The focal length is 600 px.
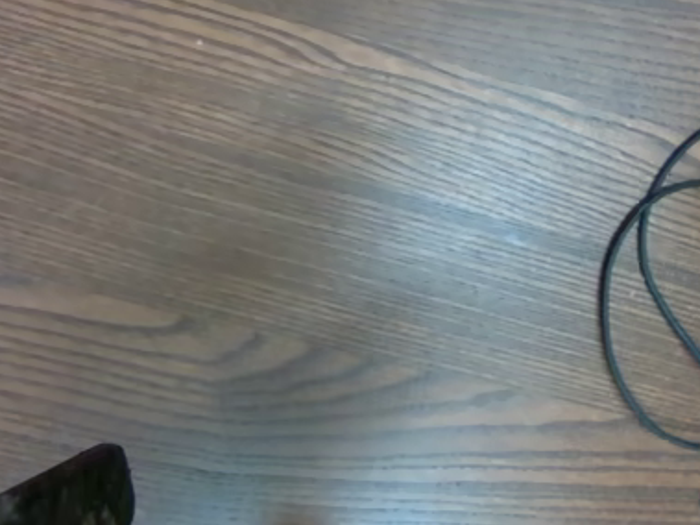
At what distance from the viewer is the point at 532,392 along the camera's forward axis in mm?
328

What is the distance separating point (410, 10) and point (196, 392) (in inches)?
9.17

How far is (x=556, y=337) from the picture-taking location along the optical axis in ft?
1.07

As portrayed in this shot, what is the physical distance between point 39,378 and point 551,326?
0.27m

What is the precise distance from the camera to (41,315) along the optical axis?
13.14 inches

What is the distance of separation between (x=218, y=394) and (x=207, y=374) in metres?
0.01

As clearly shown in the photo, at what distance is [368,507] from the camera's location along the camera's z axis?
1.100 ft

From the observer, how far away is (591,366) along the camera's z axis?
1.069ft

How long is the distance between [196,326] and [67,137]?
0.379 feet

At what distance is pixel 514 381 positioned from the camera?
1.076 feet

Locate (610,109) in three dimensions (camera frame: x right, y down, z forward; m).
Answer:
(0.144, -0.085, 0.316)

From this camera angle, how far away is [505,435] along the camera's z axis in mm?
330

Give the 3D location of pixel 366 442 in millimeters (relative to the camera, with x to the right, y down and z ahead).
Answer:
(10, 100, 333)

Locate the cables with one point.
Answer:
[608,309]

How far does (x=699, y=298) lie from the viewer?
1.054ft
